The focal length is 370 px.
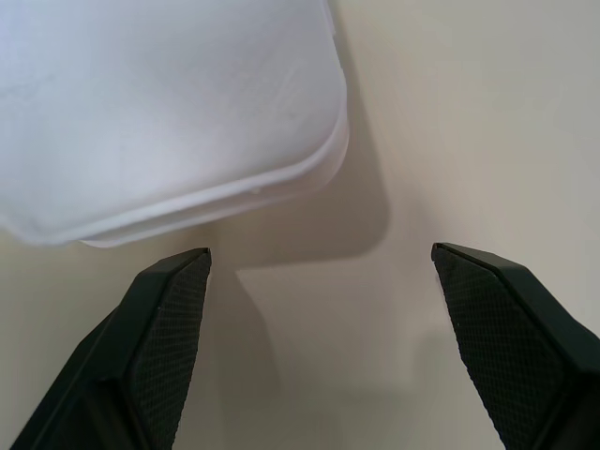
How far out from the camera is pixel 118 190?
0.081 meters

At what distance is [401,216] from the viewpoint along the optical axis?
11.7 centimetres

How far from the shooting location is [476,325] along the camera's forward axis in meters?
0.079

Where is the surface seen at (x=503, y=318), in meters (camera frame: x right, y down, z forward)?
(0.040, 0.018, 0.070)

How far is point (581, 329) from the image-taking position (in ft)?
0.201

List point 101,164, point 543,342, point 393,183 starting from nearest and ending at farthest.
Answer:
point 543,342 < point 101,164 < point 393,183

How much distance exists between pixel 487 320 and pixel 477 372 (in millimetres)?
14

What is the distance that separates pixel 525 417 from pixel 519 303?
0.065 feet

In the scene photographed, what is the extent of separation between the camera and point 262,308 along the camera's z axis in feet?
0.355

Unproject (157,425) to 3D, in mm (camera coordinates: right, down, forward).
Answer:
(-24, 35, 64)

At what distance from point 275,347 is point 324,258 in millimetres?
30

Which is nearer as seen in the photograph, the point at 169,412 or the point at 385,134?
the point at 169,412

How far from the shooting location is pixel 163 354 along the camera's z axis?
0.067 meters

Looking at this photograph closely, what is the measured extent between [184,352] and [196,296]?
15 mm

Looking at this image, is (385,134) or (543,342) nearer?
(543,342)

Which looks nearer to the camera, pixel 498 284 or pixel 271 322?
pixel 498 284

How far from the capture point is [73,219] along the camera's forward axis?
0.082 m

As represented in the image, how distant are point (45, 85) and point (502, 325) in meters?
0.114

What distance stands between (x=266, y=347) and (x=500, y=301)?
63 mm

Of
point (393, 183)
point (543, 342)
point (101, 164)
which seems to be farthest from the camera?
point (393, 183)

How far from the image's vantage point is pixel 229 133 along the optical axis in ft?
0.266

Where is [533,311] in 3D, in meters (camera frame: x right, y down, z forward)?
(0.042, 0.015, 0.064)

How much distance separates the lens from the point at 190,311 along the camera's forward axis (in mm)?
84
